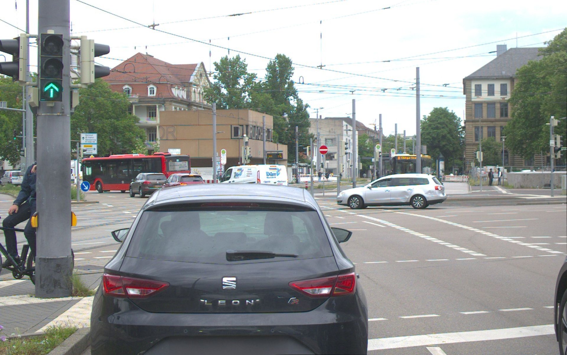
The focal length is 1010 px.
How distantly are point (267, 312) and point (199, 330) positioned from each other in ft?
1.32

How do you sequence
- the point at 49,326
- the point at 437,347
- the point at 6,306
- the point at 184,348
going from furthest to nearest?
1. the point at 6,306
2. the point at 49,326
3. the point at 437,347
4. the point at 184,348

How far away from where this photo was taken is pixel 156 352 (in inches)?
225

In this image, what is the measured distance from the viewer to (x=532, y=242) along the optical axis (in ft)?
77.1

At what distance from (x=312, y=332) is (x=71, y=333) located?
3.72 metres

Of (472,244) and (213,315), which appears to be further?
(472,244)

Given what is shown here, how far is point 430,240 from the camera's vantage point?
2372 centimetres

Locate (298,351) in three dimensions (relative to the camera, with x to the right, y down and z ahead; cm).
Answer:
(10, 99, 570)

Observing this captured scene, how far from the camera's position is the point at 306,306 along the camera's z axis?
18.6ft

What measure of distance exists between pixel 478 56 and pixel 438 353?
27714mm

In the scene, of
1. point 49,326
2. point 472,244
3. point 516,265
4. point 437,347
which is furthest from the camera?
point 472,244

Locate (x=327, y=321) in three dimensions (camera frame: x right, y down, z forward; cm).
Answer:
(26, 83, 571)

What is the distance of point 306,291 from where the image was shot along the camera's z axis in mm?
5694

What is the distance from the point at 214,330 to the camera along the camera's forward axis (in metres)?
5.66

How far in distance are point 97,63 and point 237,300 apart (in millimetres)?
7266

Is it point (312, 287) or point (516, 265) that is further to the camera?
point (516, 265)

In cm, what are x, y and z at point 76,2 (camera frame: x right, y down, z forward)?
(-254, -211, 1254)

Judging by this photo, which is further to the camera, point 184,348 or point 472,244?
point 472,244

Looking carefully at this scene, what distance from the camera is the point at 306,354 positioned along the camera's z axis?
5.74 metres

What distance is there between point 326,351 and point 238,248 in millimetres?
747

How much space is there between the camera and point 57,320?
10520 millimetres

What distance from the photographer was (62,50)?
12.0 meters

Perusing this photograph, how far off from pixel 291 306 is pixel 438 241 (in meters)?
18.2
